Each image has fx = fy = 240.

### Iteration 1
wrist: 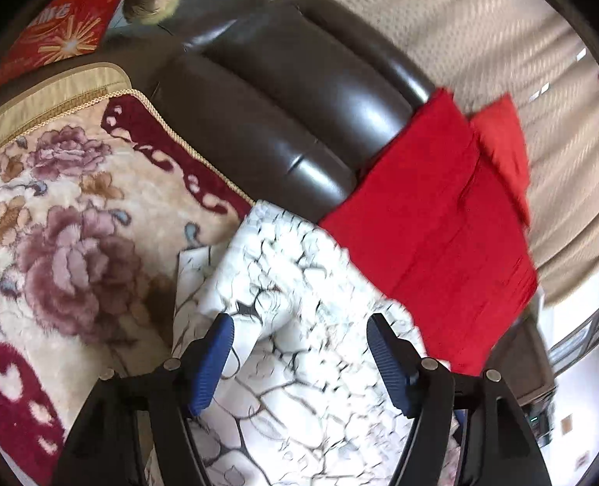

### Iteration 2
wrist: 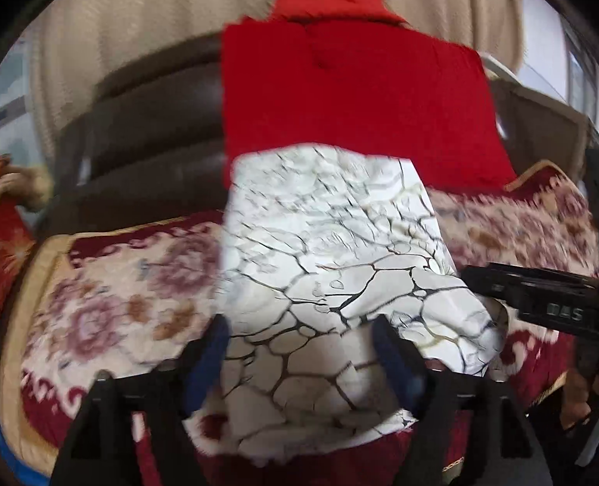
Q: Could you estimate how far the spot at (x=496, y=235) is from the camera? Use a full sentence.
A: Relative to the camera, the spot at (x=496, y=235) sits at a depth of 11.5 in.
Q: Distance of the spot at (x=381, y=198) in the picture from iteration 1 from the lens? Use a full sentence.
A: The distance between the camera and the spot at (x=381, y=198) in the picture from iteration 1 comes out to 15.9 in.
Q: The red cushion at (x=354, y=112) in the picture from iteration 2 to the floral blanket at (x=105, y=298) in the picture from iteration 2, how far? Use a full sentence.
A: The straight-line distance between the red cushion at (x=354, y=112) in the picture from iteration 2 and the floral blanket at (x=105, y=298) in the picture from iteration 2 is 22.7 in.
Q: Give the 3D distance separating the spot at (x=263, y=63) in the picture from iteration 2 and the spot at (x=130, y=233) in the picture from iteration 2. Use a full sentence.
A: The actual distance between the spot at (x=263, y=63) in the picture from iteration 2 and the spot at (x=130, y=233) in the picture from iteration 2 is close to 18.1 in.
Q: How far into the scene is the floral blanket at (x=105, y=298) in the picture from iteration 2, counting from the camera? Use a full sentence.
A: From the lens, the floral blanket at (x=105, y=298) in the picture from iteration 2 is about 9.5 in away.
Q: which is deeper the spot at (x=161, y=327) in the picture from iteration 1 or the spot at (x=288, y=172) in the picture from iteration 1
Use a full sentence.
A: Of the spot at (x=161, y=327) in the picture from iteration 1 and the spot at (x=288, y=172) in the picture from iteration 1, the more distant from the viewpoint is the spot at (x=288, y=172) in the picture from iteration 1.
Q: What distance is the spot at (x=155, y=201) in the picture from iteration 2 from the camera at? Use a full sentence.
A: From where the picture was taken, the spot at (x=155, y=201) in the picture from iteration 2 is about 16.9 in away.
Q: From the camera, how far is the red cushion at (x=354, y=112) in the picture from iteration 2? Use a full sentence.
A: The range from the camera to the red cushion at (x=354, y=112) in the picture from iteration 2 is 18.3 in.
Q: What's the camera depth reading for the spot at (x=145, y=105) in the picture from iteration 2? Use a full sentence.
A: The camera is separated from the spot at (x=145, y=105) in the picture from iteration 2 by 16.8 in.
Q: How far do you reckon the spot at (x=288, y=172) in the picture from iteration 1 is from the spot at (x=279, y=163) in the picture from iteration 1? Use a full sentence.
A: The estimated distance from the spot at (x=279, y=163) in the picture from iteration 1 to the spot at (x=288, y=172) in the picture from iteration 1 is 0.8 in.
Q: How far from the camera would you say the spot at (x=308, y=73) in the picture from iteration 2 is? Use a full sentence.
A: In camera coordinates, the spot at (x=308, y=73) in the picture from iteration 2 has a depth of 17.5 in.
